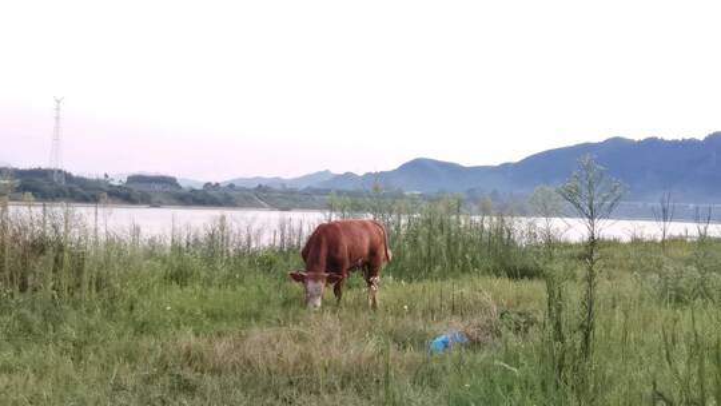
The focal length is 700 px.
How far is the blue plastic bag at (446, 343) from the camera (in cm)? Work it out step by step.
Endpoints: (428, 348), (467, 334)
Physical size ≈ 39.3 cm
Size in the image = sqrt((467 - 428)^2 + (348 - 334)^2) = 41 px
Distance from the camera = focal length * physical size / size in the image = 700 * 39.3 / 41 = 671.0 cm
